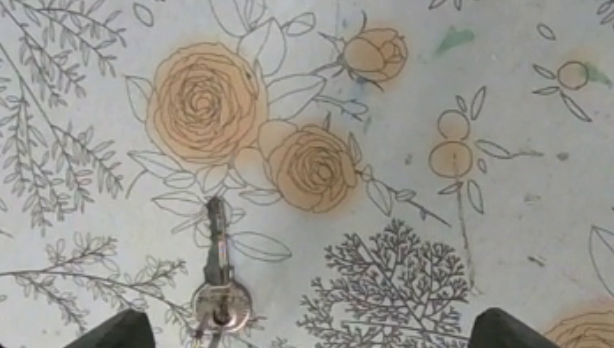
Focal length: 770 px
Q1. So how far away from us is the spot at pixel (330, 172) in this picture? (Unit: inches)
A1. That's 9.4 inches.

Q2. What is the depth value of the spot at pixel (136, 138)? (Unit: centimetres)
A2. The spot at pixel (136, 138) sits about 25.5 centimetres away.

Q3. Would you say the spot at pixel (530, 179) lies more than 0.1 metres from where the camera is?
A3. Yes.

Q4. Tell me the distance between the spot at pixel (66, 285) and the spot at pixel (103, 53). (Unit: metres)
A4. Looks like 0.080 metres.

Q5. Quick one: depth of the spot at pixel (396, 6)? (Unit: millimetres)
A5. I'd say 232 millimetres.

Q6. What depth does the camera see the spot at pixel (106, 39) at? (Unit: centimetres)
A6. Around 25.6 centimetres.

